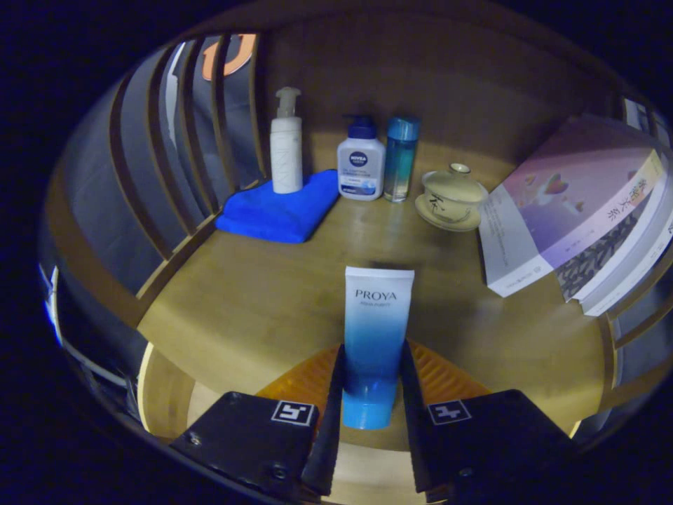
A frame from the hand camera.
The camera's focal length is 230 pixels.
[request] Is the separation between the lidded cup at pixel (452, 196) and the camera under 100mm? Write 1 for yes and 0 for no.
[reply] 0
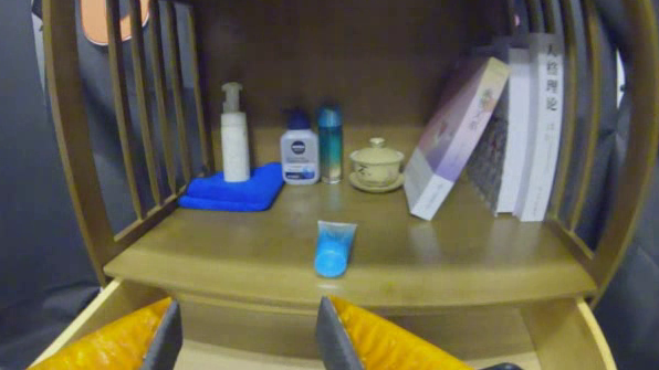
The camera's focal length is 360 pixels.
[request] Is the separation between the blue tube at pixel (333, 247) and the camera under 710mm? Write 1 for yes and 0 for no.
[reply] 1
